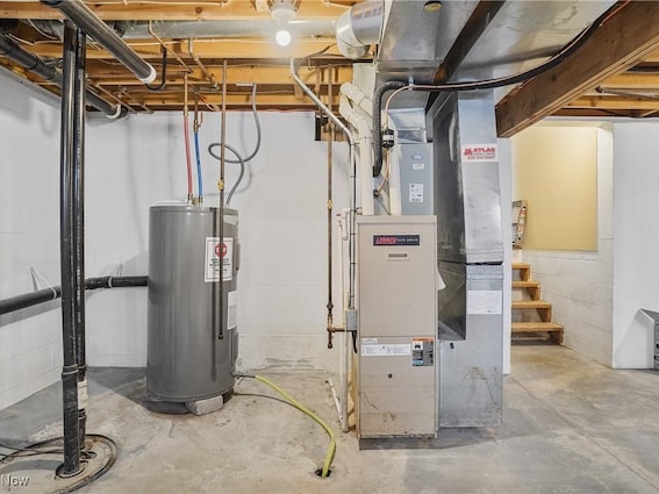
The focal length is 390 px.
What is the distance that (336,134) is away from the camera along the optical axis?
11.3ft

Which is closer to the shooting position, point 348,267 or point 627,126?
point 348,267

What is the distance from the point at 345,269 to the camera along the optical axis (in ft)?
8.58

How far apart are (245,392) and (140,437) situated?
833 mm

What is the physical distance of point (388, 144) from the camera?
2.23 meters

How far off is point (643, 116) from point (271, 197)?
11.5ft

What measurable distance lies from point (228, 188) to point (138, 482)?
2.33m

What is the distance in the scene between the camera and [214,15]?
214cm

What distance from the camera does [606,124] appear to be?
141 inches

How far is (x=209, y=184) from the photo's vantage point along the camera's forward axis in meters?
3.50

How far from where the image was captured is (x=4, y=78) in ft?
9.00

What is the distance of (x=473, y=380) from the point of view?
2.32 meters

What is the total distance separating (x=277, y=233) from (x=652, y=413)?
3.08m

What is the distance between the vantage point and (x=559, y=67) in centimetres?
242

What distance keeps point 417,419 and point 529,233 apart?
3972 millimetres

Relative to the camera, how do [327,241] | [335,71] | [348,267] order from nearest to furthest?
[348,267]
[335,71]
[327,241]

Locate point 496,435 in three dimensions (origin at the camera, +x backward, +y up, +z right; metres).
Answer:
(-2.33, -1.14, 1.01)

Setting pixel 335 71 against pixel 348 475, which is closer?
pixel 348 475

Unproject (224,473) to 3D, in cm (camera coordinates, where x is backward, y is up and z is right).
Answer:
(-195, -113, -52)

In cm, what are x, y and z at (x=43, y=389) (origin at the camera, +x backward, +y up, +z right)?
(-301, -110, -219)

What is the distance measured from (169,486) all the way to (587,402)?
9.13 ft

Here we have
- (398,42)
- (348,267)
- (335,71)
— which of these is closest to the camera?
(398,42)

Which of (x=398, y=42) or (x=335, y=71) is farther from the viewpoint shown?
(x=335, y=71)
